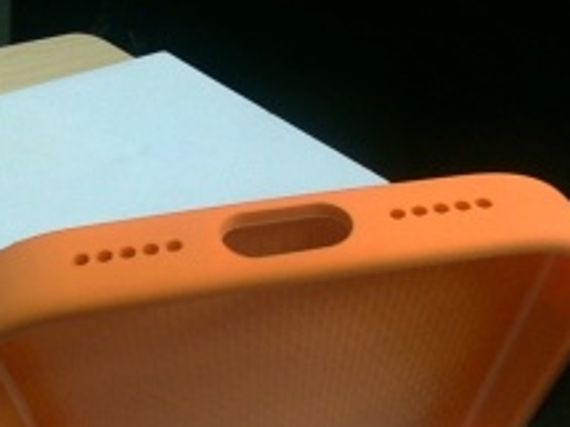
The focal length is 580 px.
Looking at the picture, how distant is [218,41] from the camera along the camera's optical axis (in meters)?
1.363

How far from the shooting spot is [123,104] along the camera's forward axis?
17.73 inches

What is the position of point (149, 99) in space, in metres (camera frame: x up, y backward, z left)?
(0.094, -0.468, 0.112)

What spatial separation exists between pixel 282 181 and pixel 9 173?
0.194 m

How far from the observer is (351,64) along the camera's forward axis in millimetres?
1116

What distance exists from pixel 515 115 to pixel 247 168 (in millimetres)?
633

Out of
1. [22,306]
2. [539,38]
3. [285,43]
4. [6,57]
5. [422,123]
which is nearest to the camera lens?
[22,306]

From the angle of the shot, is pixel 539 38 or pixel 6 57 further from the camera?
pixel 539 38

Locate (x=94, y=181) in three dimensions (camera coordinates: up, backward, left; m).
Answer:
(0.021, -0.362, 0.124)

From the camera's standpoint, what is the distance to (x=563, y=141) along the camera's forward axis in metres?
0.895

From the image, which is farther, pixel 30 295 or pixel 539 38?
pixel 539 38

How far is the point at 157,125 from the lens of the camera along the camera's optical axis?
44.0 centimetres

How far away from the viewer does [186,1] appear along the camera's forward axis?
1.413 meters

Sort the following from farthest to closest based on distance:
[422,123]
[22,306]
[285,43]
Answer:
[285,43] → [422,123] → [22,306]

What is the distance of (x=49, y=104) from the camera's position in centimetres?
41.6

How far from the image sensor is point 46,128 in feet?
1.281

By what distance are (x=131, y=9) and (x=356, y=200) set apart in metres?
1.661

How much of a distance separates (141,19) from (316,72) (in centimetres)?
64.4

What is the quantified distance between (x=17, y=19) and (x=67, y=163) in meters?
1.318

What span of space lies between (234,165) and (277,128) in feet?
0.275

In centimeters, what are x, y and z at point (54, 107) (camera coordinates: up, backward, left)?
(7.9, -41.4, 17.1)

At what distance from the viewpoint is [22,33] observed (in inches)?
58.45

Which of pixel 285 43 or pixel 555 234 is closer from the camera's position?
pixel 555 234
